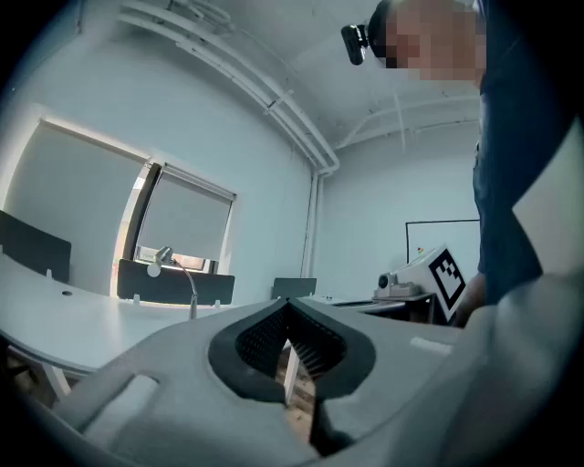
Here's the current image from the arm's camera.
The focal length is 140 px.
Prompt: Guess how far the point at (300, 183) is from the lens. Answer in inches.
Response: 78.7 inches

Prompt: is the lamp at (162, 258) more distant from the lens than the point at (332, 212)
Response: No

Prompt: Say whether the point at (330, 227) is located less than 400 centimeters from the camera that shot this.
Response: Yes

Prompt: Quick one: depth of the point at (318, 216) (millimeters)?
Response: 2145 millimeters

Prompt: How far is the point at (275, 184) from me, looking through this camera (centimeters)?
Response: 158.9 centimeters

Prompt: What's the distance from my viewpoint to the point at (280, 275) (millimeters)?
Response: 1555 millimeters

